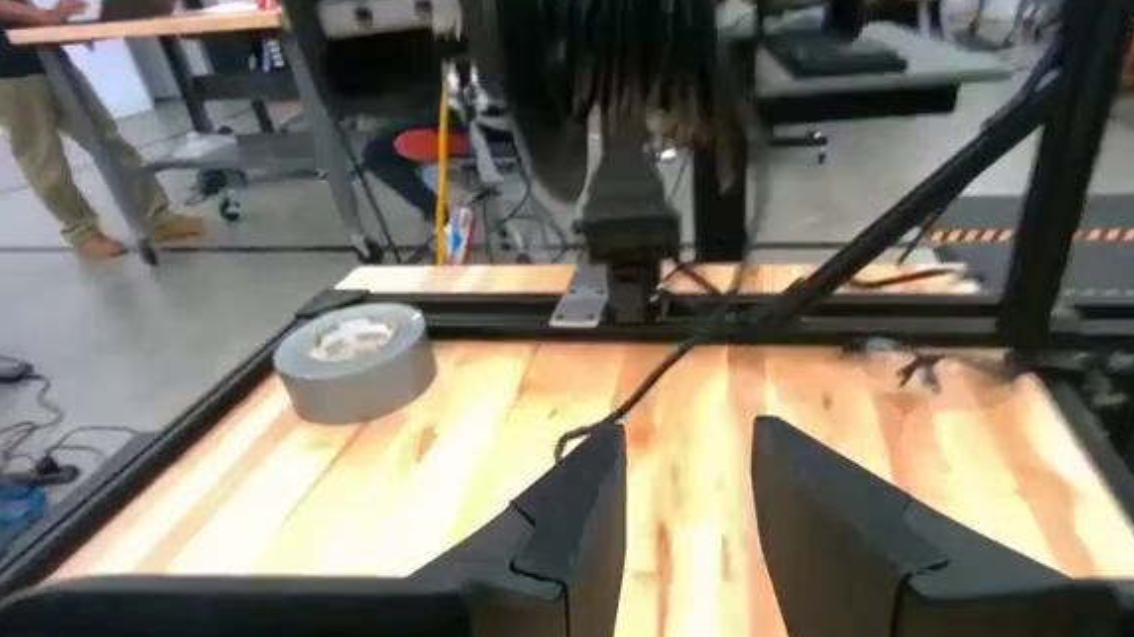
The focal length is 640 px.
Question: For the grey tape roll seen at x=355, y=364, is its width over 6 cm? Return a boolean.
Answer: True

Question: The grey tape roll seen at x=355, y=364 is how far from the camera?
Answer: 56 cm or so.

